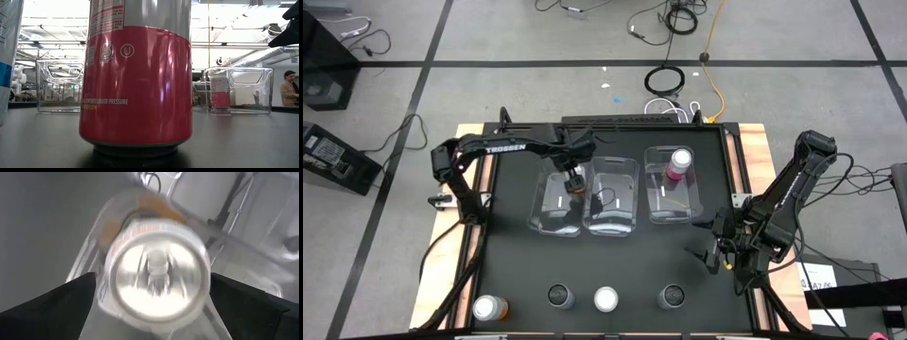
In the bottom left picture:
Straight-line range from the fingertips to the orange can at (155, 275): 2 cm.
